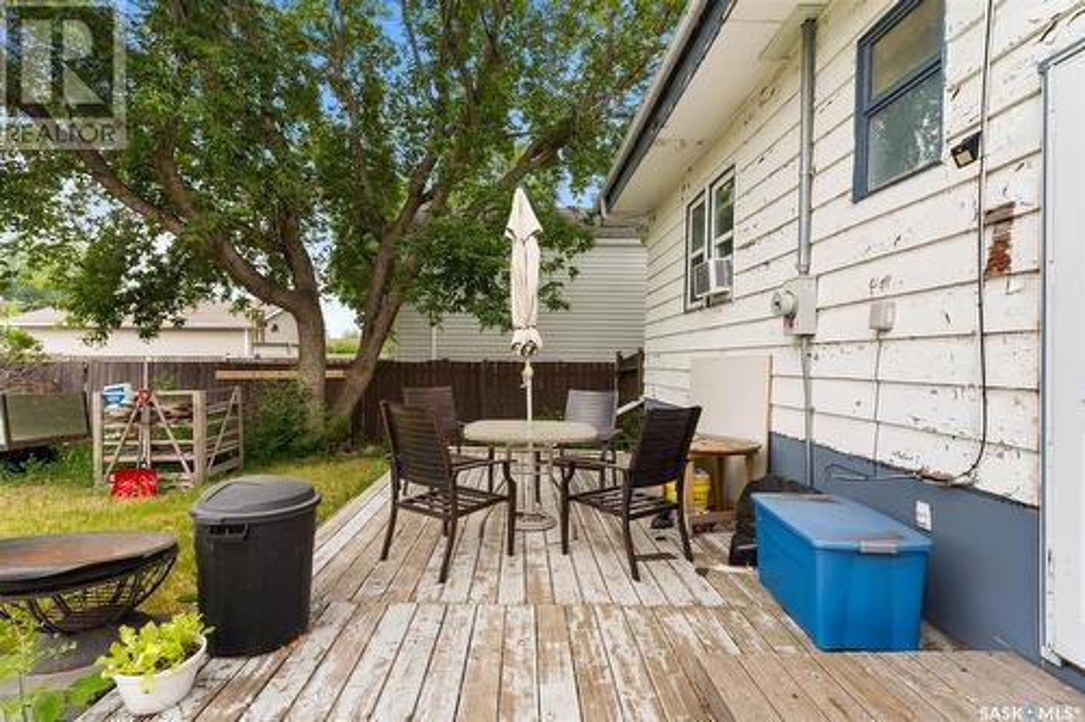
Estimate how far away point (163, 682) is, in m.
2.090
